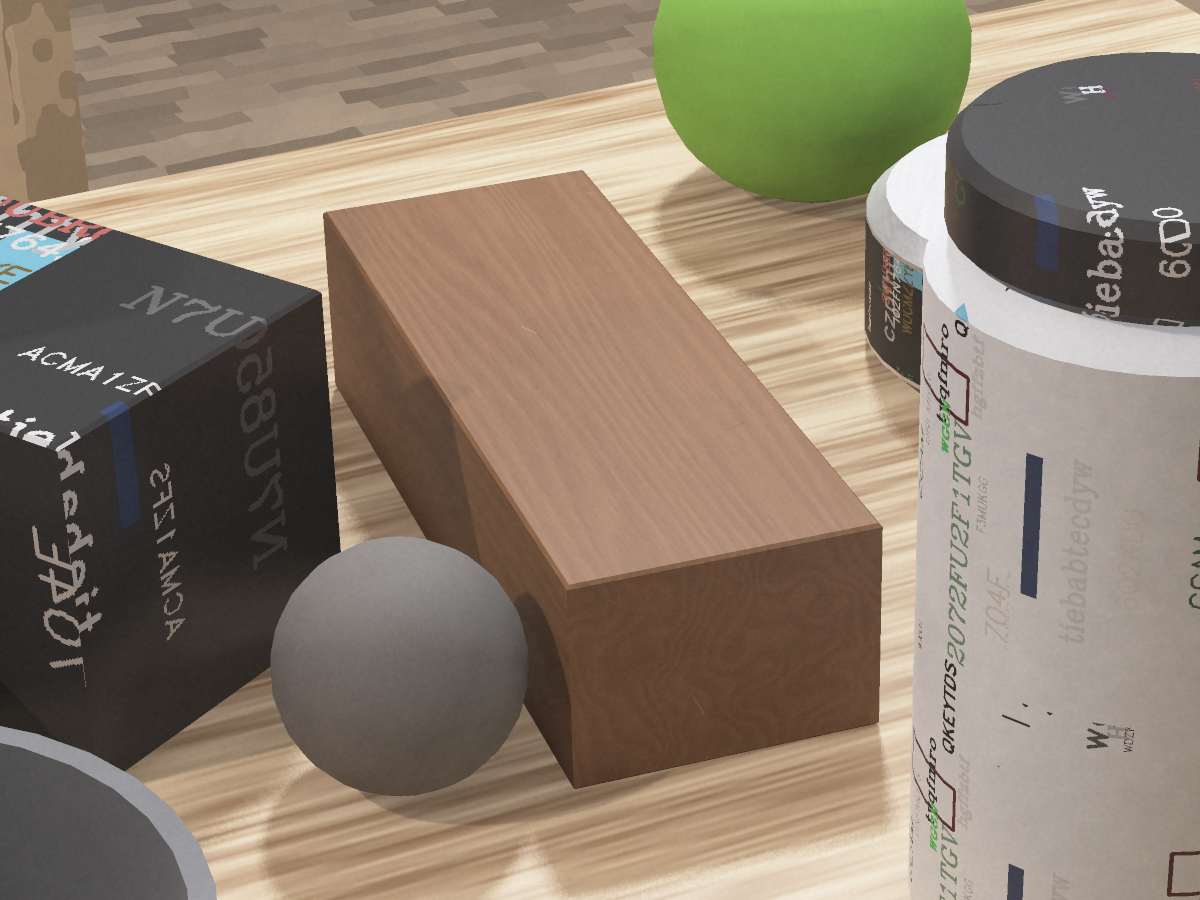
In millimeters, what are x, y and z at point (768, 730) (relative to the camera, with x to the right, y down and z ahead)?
(29, 47, 553)

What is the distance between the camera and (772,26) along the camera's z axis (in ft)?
2.319

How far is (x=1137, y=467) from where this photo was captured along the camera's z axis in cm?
43.5

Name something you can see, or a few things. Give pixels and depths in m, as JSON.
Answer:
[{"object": "block", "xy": [606, 476], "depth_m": 0.558}]

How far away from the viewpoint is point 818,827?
0.535 meters

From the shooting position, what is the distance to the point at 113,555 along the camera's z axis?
0.535m

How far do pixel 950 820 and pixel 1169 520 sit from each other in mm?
68

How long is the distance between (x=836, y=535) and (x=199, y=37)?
2.258m

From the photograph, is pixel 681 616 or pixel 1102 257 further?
pixel 681 616

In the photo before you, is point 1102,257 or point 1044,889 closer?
point 1102,257

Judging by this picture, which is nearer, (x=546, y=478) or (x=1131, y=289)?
(x=1131, y=289)

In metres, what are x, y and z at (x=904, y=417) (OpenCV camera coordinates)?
(0.061, -0.007, 0.657)

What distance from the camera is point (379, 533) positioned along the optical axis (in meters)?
0.622

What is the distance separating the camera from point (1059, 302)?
0.432m

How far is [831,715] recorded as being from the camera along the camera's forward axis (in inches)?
21.90

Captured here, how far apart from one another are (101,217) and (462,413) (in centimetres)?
20.0

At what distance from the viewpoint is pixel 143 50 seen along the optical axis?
2.714 meters

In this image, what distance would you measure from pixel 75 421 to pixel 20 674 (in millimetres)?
50
